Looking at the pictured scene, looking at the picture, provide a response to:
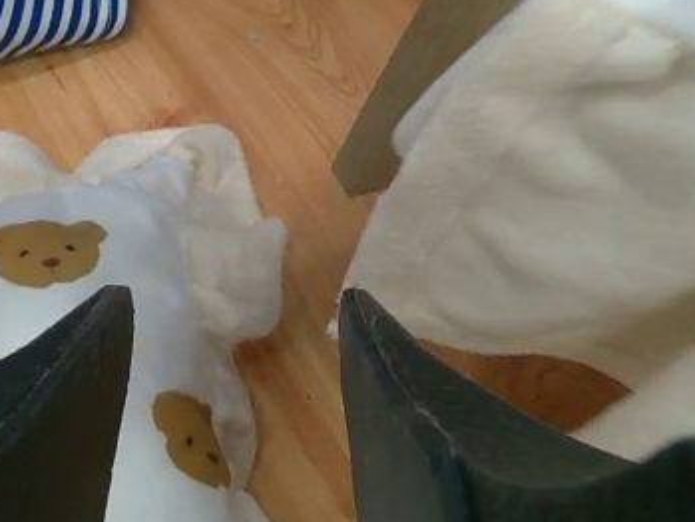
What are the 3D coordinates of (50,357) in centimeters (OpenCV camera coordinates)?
(-4.0, 1.3, 10.2)

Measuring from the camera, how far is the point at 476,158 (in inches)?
6.29

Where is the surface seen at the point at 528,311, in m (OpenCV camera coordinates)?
(0.039, 0.011, 0.174)

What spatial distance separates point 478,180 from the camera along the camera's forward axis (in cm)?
16.3

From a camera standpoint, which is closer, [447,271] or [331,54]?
[447,271]

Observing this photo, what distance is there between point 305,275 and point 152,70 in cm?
13.7

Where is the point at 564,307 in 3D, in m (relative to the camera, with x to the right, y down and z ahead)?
(0.045, 0.010, 0.169)

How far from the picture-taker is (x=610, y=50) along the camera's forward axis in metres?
0.137

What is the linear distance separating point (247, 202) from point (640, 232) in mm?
201

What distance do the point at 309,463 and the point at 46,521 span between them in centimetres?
21.9

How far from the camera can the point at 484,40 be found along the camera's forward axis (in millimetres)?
151

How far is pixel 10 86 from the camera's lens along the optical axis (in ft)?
1.175

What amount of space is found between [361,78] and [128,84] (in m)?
0.122

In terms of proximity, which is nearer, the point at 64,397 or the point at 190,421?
the point at 64,397

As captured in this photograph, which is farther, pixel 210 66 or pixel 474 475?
pixel 210 66

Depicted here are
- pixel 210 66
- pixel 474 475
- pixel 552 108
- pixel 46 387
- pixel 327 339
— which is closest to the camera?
pixel 474 475

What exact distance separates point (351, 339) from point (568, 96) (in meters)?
0.062

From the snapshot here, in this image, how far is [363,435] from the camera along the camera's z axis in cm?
11.4

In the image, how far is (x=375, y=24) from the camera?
1.416 ft

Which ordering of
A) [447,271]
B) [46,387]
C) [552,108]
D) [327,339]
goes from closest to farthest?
[46,387] < [552,108] < [447,271] < [327,339]

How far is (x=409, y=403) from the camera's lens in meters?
0.092

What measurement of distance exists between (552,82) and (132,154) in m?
0.217

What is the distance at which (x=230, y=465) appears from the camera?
0.265 m
